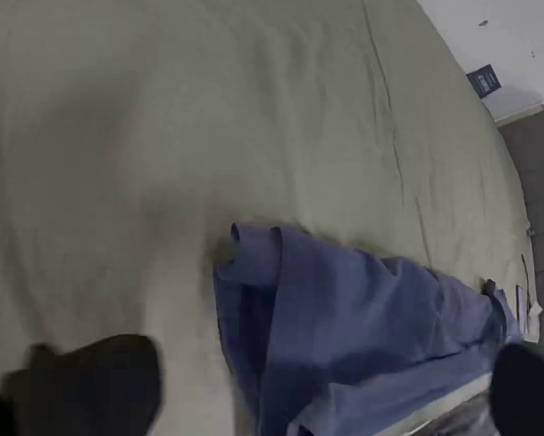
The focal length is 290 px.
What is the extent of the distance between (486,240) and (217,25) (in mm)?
594

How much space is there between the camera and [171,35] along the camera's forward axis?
16.1cm

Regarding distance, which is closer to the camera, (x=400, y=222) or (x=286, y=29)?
(x=286, y=29)

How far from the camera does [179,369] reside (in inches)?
5.10

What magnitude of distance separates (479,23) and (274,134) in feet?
3.93

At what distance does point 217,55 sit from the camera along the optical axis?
0.18 m

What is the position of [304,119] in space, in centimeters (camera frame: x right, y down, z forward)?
(2.4, -7.7, 22.0)

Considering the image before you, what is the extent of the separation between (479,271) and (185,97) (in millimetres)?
519

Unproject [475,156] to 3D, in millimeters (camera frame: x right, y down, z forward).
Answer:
(487, -149, 583)

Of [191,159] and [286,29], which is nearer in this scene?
[191,159]

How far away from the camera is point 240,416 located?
0.14 metres

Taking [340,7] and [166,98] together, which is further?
[340,7]

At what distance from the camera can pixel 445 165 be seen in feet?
1.33

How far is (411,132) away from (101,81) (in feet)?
1.16

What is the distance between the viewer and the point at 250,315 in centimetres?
15.4

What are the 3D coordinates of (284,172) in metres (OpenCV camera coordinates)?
(0.008, -0.030, 0.196)

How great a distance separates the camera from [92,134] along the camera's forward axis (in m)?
0.13

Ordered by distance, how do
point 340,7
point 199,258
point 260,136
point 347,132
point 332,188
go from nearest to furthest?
point 199,258, point 260,136, point 332,188, point 347,132, point 340,7

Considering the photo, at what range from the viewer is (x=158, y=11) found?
0.16 m

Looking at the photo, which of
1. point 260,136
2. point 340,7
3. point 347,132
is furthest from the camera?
point 340,7

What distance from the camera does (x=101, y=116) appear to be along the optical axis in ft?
0.43

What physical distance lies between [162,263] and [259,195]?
7.2 cm

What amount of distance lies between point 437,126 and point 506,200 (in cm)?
58.3
